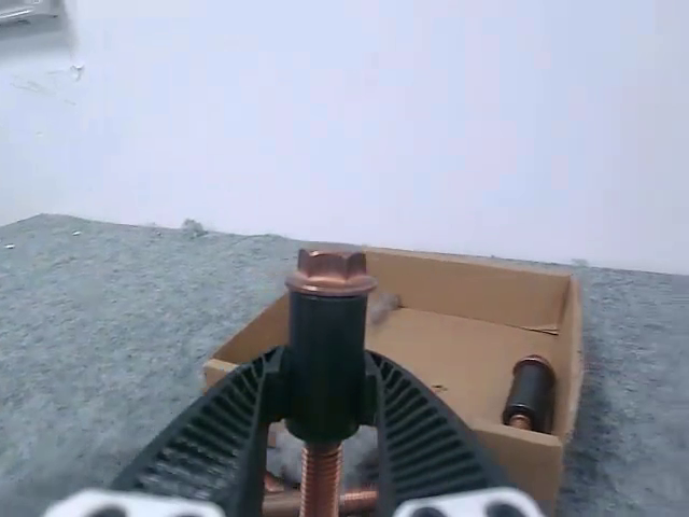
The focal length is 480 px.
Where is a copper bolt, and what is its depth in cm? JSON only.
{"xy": [326, 274], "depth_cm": 10.5}
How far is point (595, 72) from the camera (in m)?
0.359
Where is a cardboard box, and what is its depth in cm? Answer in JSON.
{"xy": [475, 315], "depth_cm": 32.6}
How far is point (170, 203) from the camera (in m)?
0.568
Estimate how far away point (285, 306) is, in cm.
28.8
